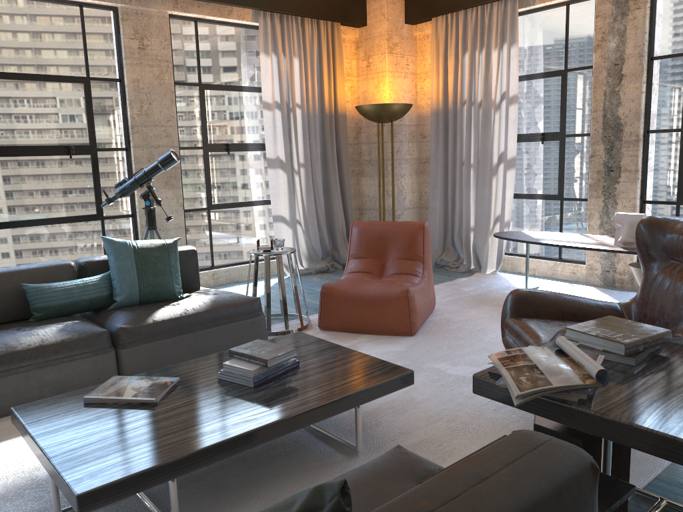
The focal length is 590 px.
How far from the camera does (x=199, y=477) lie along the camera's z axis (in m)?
2.45

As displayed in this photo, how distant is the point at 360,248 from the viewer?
4903mm

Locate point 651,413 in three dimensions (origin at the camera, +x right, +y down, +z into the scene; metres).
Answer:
(0.87, 0.44, 1.65)

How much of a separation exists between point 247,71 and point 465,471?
5.79 m

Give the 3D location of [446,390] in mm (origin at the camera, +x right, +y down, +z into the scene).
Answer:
(581, 743, 3271)

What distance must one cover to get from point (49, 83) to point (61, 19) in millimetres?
558

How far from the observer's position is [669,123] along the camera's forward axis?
5126 mm

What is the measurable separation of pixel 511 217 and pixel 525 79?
1.43m

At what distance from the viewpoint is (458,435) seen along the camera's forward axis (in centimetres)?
276

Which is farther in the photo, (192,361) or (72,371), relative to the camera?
(72,371)

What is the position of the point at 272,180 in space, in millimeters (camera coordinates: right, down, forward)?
(-749, -821, 6416)

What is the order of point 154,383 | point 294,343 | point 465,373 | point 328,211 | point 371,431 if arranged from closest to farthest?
point 154,383 → point 371,431 → point 294,343 → point 465,373 → point 328,211

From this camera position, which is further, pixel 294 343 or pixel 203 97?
pixel 203 97

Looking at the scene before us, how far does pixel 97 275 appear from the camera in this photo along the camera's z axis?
385 centimetres

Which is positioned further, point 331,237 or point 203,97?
point 331,237

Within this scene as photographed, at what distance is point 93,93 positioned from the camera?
531cm

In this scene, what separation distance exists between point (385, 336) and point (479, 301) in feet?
4.16

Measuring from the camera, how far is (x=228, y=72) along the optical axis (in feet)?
20.2

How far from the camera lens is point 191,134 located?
19.5ft

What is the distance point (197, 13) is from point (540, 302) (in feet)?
14.4

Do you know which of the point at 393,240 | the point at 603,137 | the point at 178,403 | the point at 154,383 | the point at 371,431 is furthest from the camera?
the point at 603,137

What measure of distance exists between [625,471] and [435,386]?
1384mm

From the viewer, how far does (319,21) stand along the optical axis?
6577mm
